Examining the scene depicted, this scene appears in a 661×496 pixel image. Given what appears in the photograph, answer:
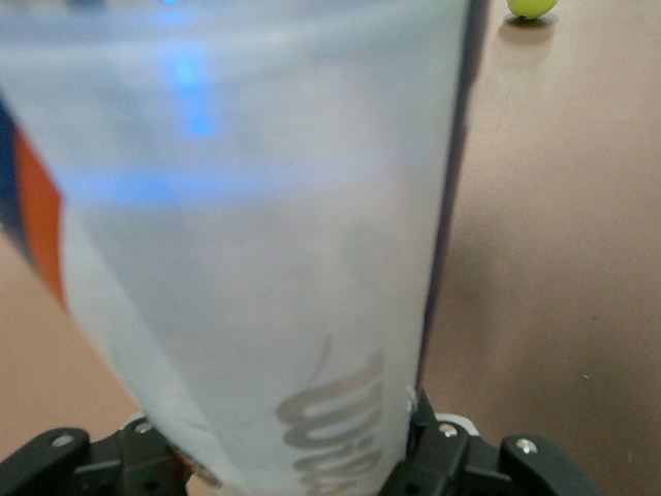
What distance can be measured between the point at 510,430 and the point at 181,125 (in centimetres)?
19.5

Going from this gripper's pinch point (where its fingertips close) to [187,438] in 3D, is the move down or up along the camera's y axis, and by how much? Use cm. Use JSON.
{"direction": "up", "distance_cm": 3.0}

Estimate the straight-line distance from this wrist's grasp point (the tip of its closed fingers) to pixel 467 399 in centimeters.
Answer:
8.9

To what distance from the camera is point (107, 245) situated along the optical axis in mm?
60

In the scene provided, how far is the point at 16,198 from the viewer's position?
6.7 centimetres

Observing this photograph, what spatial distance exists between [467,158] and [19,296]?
36.2cm

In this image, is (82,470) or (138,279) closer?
(138,279)

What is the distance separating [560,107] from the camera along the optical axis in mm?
379

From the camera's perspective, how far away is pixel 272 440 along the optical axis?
6.2 centimetres

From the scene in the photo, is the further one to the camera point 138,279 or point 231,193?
point 231,193

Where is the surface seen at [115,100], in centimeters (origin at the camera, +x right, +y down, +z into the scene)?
(-3.6, -2.5, 6.6)

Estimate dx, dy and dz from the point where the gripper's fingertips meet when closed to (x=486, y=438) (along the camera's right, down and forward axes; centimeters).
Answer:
(8.4, 2.7, 2.6)

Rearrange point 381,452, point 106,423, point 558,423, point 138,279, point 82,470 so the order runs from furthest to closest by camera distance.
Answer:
1. point 106,423
2. point 558,423
3. point 82,470
4. point 381,452
5. point 138,279

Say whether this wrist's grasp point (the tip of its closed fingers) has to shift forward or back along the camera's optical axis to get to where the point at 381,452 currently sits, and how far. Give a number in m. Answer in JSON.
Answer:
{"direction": "back", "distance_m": 0.085}

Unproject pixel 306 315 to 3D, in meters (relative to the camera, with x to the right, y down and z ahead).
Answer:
(-0.004, 0.010, 0.061)

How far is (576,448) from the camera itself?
0.18 meters

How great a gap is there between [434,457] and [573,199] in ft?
0.86

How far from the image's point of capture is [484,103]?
39.8 cm

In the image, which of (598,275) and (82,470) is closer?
(82,470)

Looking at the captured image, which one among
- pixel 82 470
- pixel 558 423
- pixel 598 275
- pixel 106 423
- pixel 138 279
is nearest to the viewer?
pixel 138 279

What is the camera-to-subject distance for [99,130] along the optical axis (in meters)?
0.07

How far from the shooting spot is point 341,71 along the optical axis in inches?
4.28

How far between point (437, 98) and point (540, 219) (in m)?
0.23

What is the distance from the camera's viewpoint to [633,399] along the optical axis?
194 mm

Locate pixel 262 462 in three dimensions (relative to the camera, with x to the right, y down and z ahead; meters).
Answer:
(-0.012, 0.035, 0.065)

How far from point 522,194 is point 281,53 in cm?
27.6

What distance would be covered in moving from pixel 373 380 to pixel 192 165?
6.5cm
